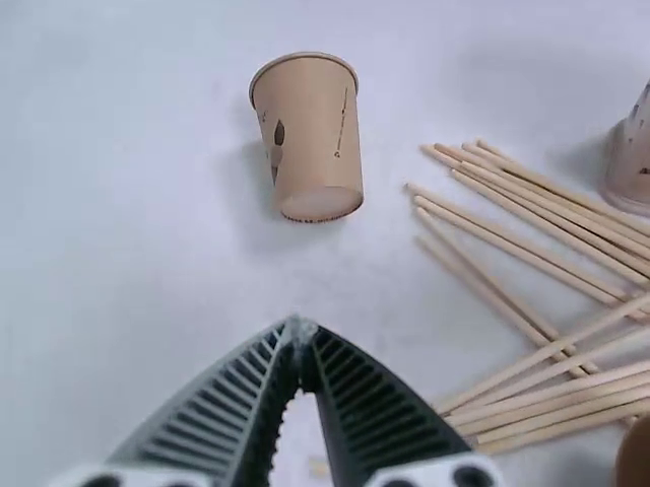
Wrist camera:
<question>Where along the depth axis is the spot at pixel [512, 195], counting from the camera?
Options: 7.5in | 3.3in | 4.9in | 11.2in</question>
<answer>11.2in</answer>
<question>Compare the depth of the spot at pixel [149, 184] and the spot at pixel [564, 212]. Which is farther?
Options: the spot at pixel [564, 212] | the spot at pixel [149, 184]</question>
<answer>the spot at pixel [149, 184]</answer>
<question>Which sits further from the lens, the spot at pixel [127, 214] or the spot at pixel [563, 274]?
Options: the spot at pixel [127, 214] | the spot at pixel [563, 274]</question>
<answer>the spot at pixel [127, 214]</answer>
<question>Along the viewing direction, how far away is the spot at pixel [84, 355]?
Options: 15.7in | 5.6in | 7.9in | 11.2in</question>
<answer>11.2in</answer>
<question>Can you tell how far the spot at pixel [622, 330] is from the camera?
Options: 9.6in | 5.0in</question>
<answer>9.6in</answer>
<question>Quick check: how far is the spot at pixel [564, 212] from the spot at pixel [622, 330]?
Options: 2.9in | 6.0in | 12.5in</question>
<answer>2.9in</answer>
<question>What distance separates the spot at pixel [84, 355] from the spot at pixel [512, 195]?
Options: 5.9in | 11.1in | 20.8in</question>
<answer>11.1in</answer>
